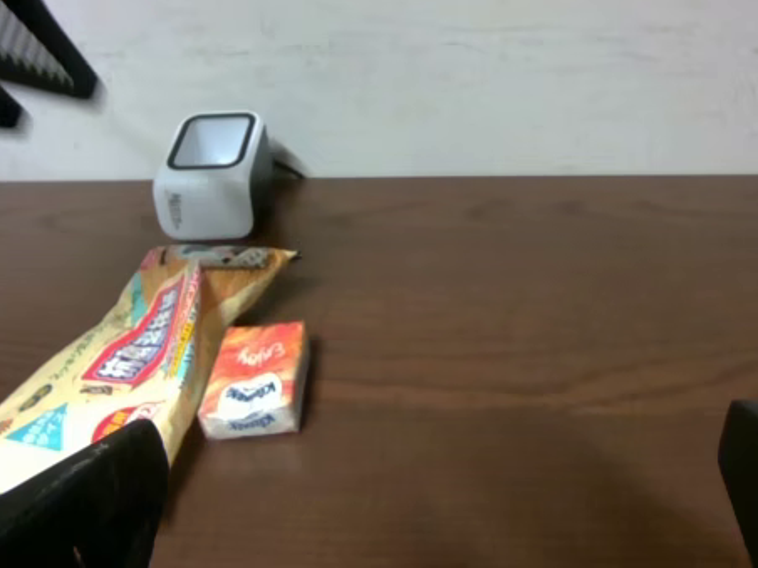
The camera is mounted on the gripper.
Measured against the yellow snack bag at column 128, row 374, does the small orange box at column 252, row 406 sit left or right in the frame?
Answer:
right
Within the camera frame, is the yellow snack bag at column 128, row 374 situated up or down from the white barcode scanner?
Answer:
down
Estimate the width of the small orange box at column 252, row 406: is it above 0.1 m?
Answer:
no
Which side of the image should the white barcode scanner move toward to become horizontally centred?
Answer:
right
